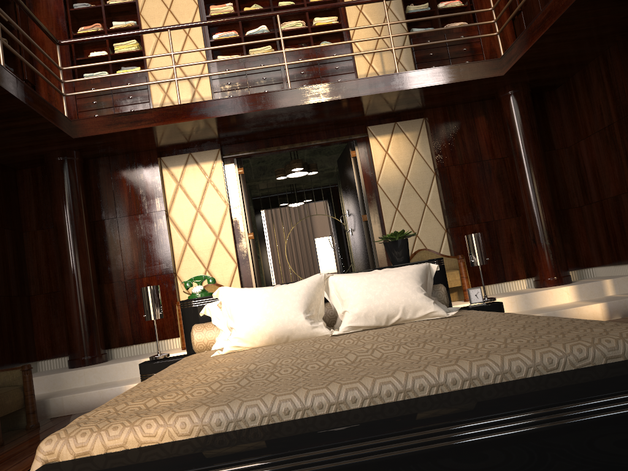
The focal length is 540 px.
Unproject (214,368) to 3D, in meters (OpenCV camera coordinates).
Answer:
(-0.33, 0.44, 1.81)

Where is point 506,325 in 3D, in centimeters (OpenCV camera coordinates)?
(62, 29, 175)

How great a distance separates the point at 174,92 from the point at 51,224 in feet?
5.75

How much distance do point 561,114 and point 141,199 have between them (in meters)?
4.26

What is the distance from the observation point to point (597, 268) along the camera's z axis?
5.32 meters

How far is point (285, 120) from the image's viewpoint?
5.08 metres

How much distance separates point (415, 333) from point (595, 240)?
4.14m

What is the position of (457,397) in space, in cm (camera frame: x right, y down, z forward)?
(29, 33, 110)

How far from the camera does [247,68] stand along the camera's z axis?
15.7ft

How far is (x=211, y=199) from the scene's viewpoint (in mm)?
5362

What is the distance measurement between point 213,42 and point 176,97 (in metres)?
0.76

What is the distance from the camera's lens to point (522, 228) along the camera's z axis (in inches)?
211

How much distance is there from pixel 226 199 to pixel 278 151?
74 cm

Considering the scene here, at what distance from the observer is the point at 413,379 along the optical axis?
1189mm

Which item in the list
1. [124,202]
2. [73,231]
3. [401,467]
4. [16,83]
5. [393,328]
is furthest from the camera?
[124,202]

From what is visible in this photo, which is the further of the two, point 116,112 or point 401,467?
point 116,112

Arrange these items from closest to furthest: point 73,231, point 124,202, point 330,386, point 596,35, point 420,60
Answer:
point 330,386 < point 596,35 < point 73,231 < point 124,202 < point 420,60

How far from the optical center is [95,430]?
1.16 meters

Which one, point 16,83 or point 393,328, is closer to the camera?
point 393,328

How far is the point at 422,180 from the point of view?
547cm

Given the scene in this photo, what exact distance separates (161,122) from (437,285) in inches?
114

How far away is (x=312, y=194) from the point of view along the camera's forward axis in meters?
7.36

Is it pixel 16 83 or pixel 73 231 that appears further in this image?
pixel 73 231
